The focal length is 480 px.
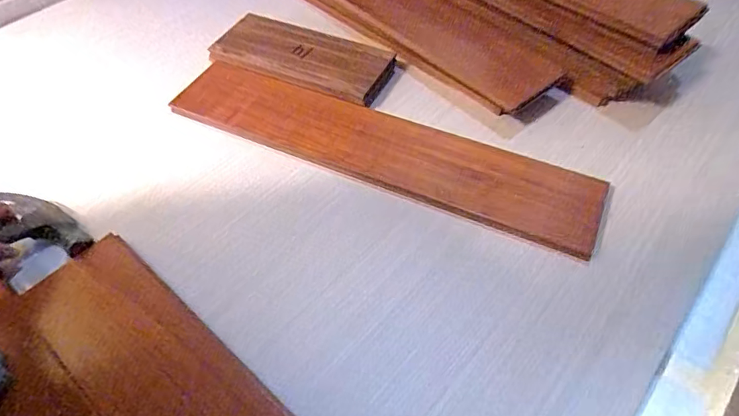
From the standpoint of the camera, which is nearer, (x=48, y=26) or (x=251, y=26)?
(x=251, y=26)

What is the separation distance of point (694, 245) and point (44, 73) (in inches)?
51.21

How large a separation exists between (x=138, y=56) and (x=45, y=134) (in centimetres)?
28.1

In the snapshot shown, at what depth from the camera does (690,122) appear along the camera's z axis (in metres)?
0.74

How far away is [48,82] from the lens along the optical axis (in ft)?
3.60

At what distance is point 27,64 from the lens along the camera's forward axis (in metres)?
1.08

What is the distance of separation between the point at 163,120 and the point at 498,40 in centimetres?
78.8

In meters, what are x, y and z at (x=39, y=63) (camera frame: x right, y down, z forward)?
(-0.746, -0.326, 1.082)

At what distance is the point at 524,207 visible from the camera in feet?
2.09

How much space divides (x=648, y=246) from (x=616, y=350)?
0.532ft

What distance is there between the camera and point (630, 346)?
51.9cm

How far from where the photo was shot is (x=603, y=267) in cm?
57.8

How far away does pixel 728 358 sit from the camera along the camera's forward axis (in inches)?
20.58

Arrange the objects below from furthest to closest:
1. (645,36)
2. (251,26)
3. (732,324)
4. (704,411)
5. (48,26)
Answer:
1. (48,26)
2. (251,26)
3. (645,36)
4. (732,324)
5. (704,411)

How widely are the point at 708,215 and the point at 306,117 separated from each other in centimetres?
58.9

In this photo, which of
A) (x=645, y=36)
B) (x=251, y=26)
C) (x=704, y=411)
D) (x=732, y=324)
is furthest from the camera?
(x=251, y=26)

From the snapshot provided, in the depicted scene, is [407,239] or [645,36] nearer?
[407,239]

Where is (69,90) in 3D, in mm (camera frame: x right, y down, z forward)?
(-696, -273, 1111)

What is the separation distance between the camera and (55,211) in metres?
0.65

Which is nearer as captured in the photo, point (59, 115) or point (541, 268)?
point (541, 268)

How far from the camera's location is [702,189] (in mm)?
675

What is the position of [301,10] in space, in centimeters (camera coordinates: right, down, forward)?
(-15.2, -44.3, 107.3)

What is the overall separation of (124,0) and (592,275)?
3.953ft
